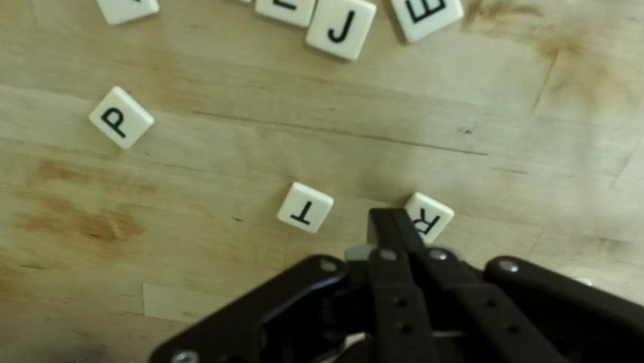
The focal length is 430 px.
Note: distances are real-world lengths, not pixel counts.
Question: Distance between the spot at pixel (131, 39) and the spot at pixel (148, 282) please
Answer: 11.9 centimeters or so.

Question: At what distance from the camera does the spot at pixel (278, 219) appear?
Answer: Close to 18.7 centimeters.

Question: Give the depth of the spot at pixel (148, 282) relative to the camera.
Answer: 21.1 centimeters or so.

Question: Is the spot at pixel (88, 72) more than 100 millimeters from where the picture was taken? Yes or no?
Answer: Yes

